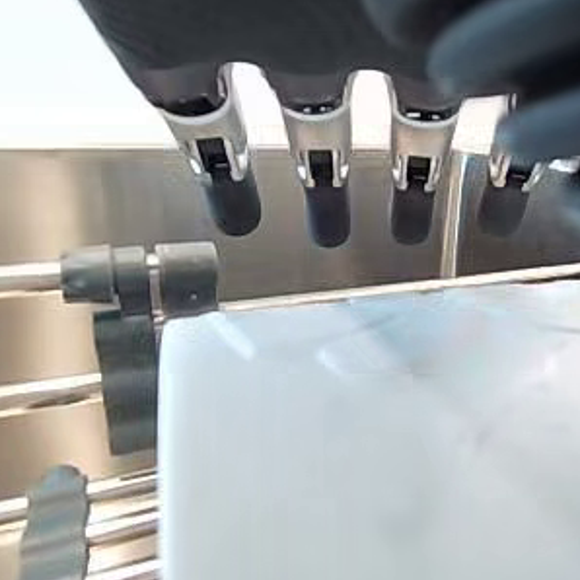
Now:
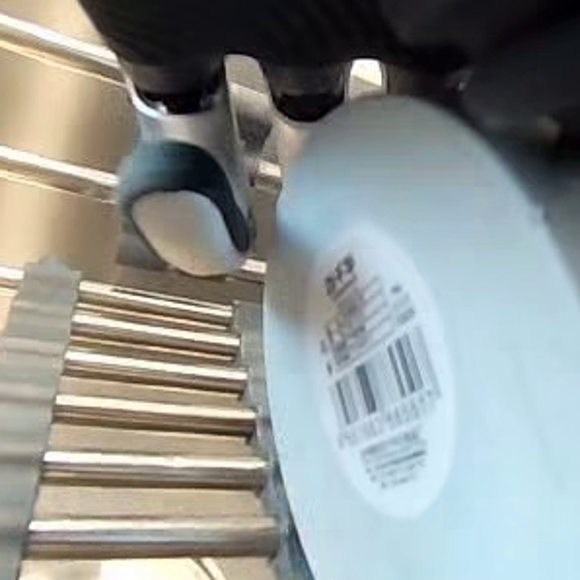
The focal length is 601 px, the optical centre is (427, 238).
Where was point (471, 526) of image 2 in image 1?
out of view
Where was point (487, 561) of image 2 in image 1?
out of view
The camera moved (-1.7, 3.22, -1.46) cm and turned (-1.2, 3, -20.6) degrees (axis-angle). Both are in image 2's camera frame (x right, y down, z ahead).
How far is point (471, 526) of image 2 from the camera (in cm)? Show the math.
Match in image 1: out of view, so can't triangulate
Depth by eye ≈ 8.8 cm
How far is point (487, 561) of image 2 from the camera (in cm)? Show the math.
Match in image 1: out of view, so can't triangulate
Depth by eye ≈ 8.6 cm
